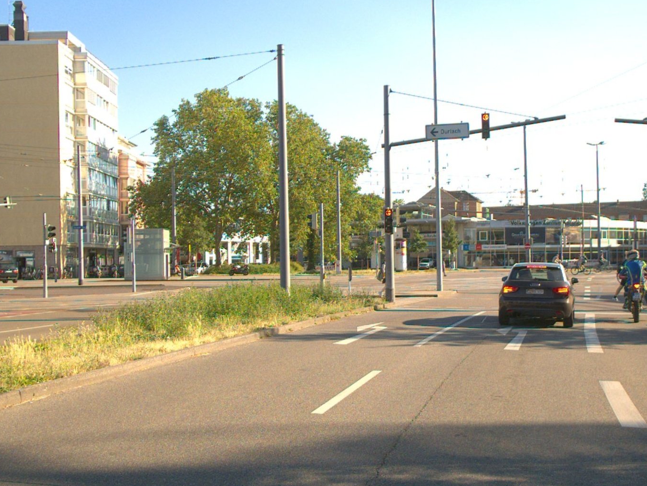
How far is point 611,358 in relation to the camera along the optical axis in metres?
11.8

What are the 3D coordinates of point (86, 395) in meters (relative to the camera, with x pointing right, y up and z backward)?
(-2.60, -1.58, -8.45)

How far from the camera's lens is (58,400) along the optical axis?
8.16 meters

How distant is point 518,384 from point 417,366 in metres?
1.75

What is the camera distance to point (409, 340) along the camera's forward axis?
1412 cm

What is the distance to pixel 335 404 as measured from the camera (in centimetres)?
801

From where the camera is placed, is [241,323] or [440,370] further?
[241,323]

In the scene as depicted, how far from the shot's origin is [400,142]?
2703cm

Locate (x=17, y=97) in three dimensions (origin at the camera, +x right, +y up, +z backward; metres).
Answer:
(-30.86, 13.99, -78.39)

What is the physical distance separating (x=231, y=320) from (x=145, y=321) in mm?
1803

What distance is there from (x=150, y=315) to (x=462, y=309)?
10.2 m

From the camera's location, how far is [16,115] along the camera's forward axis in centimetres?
7828

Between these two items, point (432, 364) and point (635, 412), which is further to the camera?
point (432, 364)

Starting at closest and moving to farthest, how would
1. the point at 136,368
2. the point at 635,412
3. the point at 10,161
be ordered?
the point at 635,412
the point at 136,368
the point at 10,161

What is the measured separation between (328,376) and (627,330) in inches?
371

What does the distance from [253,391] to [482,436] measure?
301 cm

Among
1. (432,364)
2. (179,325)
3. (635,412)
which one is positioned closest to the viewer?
(635,412)

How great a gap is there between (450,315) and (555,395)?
37.0 feet

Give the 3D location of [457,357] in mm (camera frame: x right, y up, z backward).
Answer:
(2073, -1683, -11821)

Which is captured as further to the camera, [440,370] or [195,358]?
[195,358]

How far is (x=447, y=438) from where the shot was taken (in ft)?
21.5

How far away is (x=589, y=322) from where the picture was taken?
60.7 ft

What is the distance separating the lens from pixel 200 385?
29.7 ft
